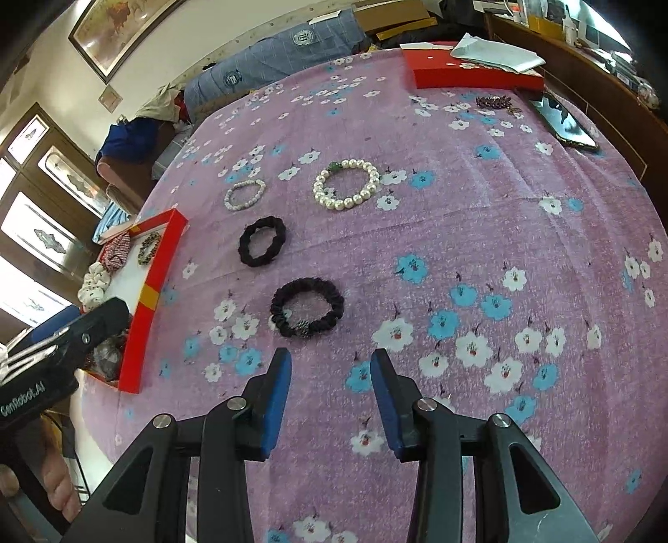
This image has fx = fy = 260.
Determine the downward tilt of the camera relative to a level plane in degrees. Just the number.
56
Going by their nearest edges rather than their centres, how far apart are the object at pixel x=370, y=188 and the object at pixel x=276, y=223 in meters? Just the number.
0.040
